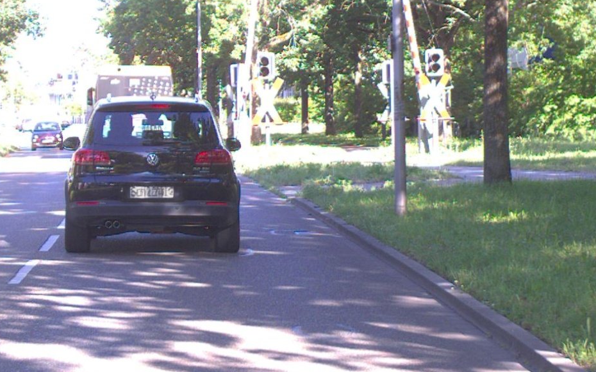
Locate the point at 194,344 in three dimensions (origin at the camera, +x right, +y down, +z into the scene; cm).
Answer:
(-67, 102, 1422)

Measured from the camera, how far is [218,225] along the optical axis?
22.1m

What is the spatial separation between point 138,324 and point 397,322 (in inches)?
73.4

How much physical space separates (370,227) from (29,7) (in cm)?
4954

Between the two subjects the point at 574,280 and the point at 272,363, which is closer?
the point at 272,363

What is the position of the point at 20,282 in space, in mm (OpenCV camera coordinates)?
(-2423, 832, 19122)

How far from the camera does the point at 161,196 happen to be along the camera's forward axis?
865 inches

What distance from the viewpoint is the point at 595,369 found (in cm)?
1230

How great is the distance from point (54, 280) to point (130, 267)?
5.38ft

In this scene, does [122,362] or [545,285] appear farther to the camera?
[545,285]

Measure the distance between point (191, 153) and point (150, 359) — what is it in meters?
8.69

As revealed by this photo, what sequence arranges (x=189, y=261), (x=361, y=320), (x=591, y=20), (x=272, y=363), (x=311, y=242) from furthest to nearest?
1. (x=591, y=20)
2. (x=311, y=242)
3. (x=189, y=261)
4. (x=361, y=320)
5. (x=272, y=363)

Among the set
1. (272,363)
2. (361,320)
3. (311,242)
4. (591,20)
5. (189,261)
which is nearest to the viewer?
(272,363)

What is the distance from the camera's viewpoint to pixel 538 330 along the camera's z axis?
14286 millimetres

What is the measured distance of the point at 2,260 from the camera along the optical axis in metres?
22.0

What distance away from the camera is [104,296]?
17.7m

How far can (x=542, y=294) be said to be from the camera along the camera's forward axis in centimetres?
1625

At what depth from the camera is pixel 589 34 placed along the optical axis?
254 feet

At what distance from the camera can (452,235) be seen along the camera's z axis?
22.7 m

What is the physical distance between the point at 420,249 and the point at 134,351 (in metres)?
8.48

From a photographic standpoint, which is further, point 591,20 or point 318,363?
point 591,20

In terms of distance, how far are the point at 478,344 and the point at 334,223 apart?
14367mm

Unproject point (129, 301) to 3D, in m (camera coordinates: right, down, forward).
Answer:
(-1.33, 0.90, 17.32)
